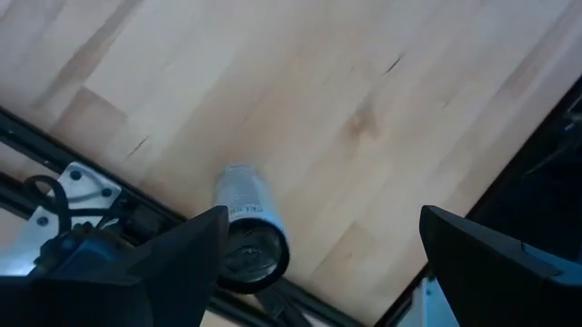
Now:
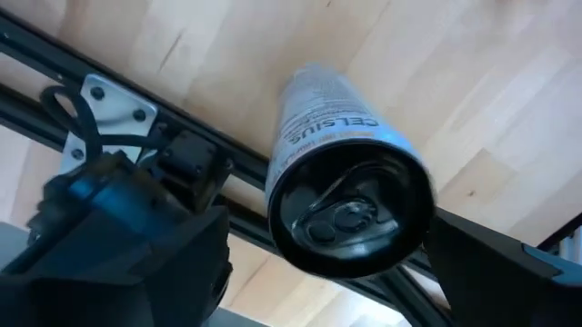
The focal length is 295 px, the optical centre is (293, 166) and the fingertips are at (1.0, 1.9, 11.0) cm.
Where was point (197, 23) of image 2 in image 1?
[160, 130]
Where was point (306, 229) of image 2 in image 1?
[225, 264]
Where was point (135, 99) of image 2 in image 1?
[105, 181]
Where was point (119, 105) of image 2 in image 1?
[91, 185]
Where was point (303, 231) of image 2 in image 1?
[223, 266]
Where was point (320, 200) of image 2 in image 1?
[234, 247]
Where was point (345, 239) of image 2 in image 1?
[246, 270]
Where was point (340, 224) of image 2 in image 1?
[242, 260]
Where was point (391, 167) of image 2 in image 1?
[269, 230]
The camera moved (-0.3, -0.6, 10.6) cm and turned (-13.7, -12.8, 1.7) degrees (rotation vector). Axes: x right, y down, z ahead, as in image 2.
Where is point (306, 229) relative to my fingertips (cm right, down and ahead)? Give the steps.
Match in image 1: (225, 264)
Lens distortion: small
Corrected for the turn = (225, 264) rotated by (13.7, 12.8, -1.7) degrees = (296, 189)
Parallax in y = 189 - 229 = -40 px
Pixels from centre = 189 - 166 = 23 px
Depth = (focal length · move down - pixels from centre · move ahead) / parallax = (295 · (-0.6) - 23 · 10.6) / (-40) = (-177 - 243.8) / (-40) = -420.8 / (-40) = 10.5 cm
Right of the camera = (x - centre x) · depth / focal length = (306 - 293) · 10.5 / 295 = 0.5 cm
Down from the camera = (y - centre y) · depth / focal length = (229 - 166) · 10.5 / 295 = 2.2 cm
Offset = (right, down, depth) - fingertips = (0.5, 2.2, 10.5) - (1.0, 1.9, 11.0) = (-0.5, 0.3, -0.5) cm
Would the fingertips close on that exact spot? yes
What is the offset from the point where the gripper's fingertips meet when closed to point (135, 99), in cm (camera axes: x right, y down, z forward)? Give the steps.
Match in image 1: (105, 181)
Lens distortion: small
Corrected for the turn = (105, 181) rotated by (13.7, 12.8, -1.7) degrees = (185, 116)
Parallax in x = 185 - 135 = 50 px
Pixels from centre = 185 - 293 = -108 px
Depth = (focal length · move right - pixels from centre · move ahead) / parallax = (295 · (-0.3) - (-108) · 10.6) / 50 = (-88.5 - (-1144.8)) / 50 = 1056.3 / 50 = 21.1 cm
Right of the camera = (x - centre x) · depth / focal length = (135 - 293) · 21.1 / 295 = -11.3 cm
Down from the camera = (y - centre y) · depth / focal length = (99 - 166) · 21.1 / 295 = -4.8 cm
Offset = (right, down, depth) - fingertips = (-11.3, -4.8, 21.1) - (1.0, 1.9, 11.0) = (-12.3, -6.7, 10.1) cm
Would the fingertips close on that exact spot? no
